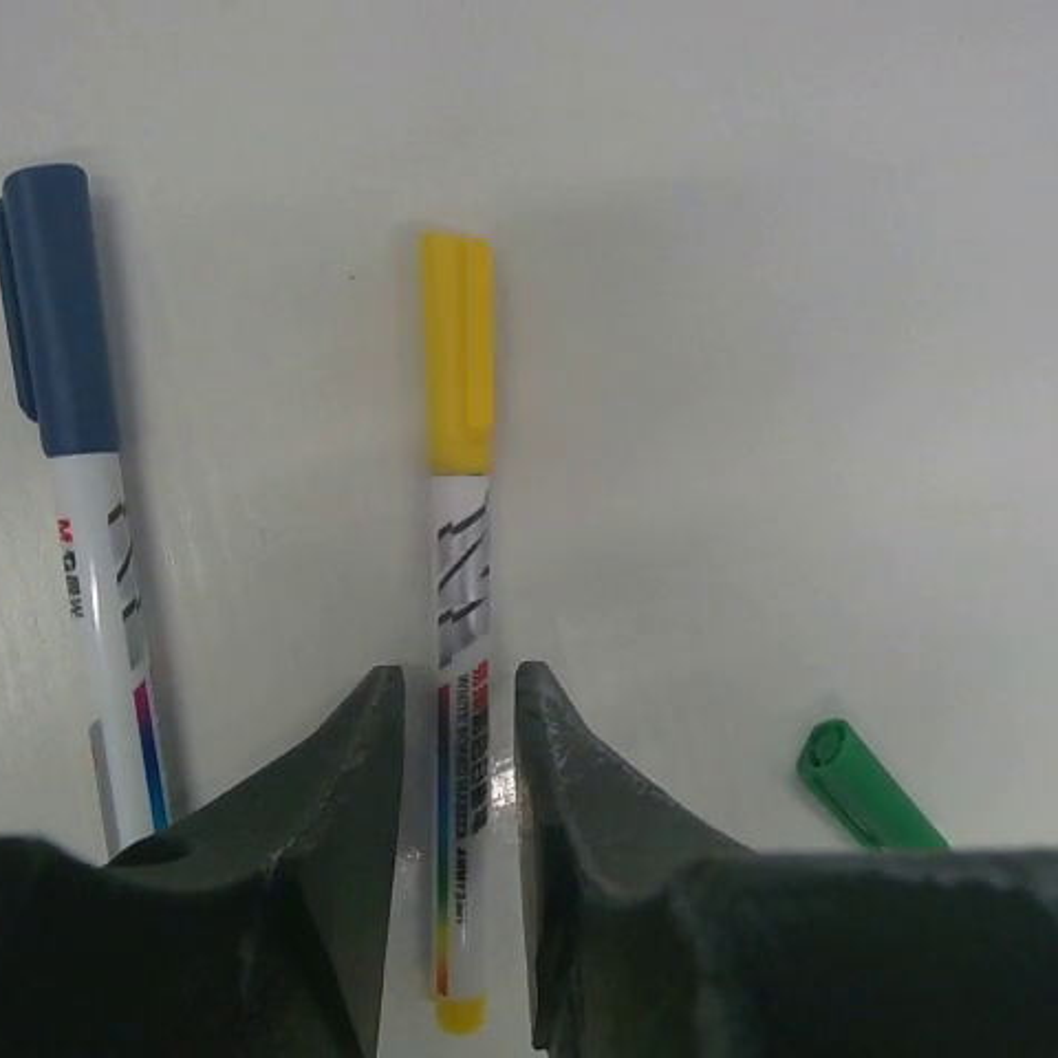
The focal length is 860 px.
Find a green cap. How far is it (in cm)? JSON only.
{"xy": [840, 770], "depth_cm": 17.2}
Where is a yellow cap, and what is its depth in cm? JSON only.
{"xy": [455, 258], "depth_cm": 14.2}
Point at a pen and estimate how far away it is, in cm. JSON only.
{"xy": [42, 230], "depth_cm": 12.1}
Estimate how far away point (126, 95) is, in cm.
13.2
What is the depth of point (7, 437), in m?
0.13
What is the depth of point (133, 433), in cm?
13.6
